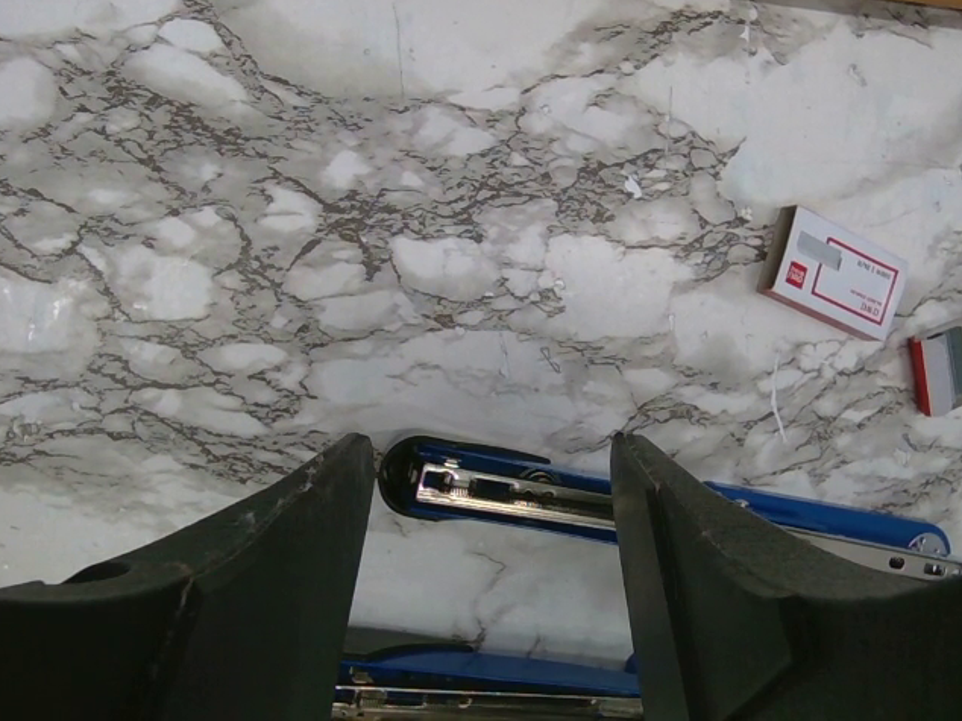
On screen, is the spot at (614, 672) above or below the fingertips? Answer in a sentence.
The spot at (614, 672) appears below the fingertips in the picture.
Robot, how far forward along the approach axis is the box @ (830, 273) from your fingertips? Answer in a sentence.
The box @ (830, 273) lies ahead of the gripper tips, along the gripper axis, by 13.2 centimetres.
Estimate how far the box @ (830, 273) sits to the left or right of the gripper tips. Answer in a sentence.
To be in line with the box @ (830, 273), the fingertips should slide 14.2 centimetres right.
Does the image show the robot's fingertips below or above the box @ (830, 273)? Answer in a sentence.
In the image, the robot's fingertips are below the box @ (830, 273).
